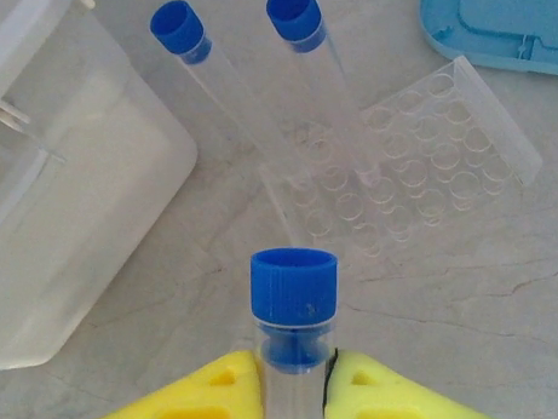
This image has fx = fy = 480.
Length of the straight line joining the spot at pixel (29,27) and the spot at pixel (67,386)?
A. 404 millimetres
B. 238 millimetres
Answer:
B
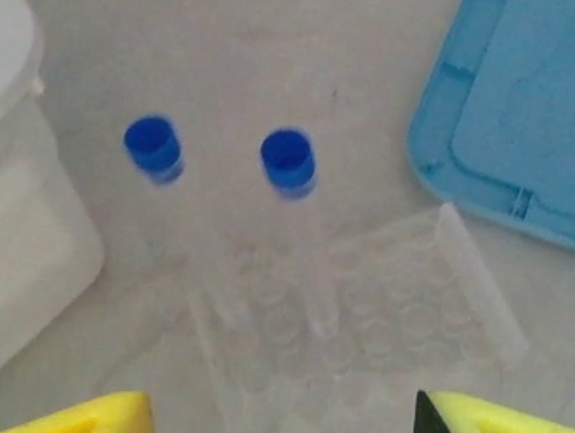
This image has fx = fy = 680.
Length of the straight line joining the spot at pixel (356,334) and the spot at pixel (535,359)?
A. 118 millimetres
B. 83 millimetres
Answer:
B
